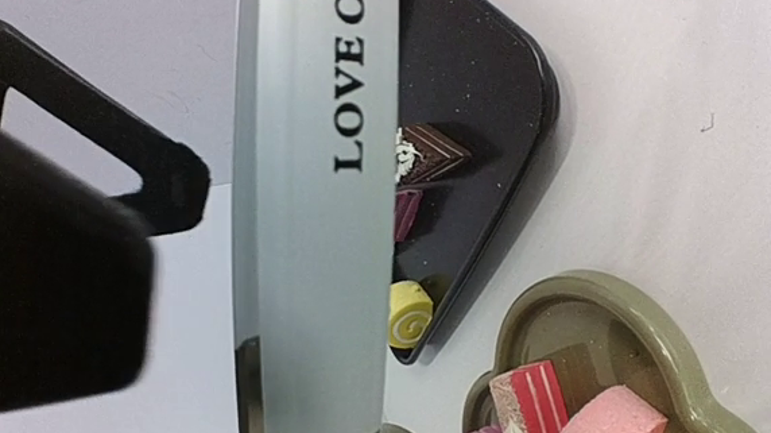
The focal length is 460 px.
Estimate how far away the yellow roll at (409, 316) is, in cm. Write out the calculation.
Actual span ≈ 6.3 cm
Edge pixels: (409, 347), (411, 281)
Span in the image = √((411 - 409)² + (347 - 281)²) = 66 px
Distance from the camera = focal length × actual span / span in the image = 460 × 6.3 / 66 = 43.9 cm
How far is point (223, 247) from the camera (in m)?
0.768
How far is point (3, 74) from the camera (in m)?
0.087
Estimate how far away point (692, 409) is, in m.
0.144
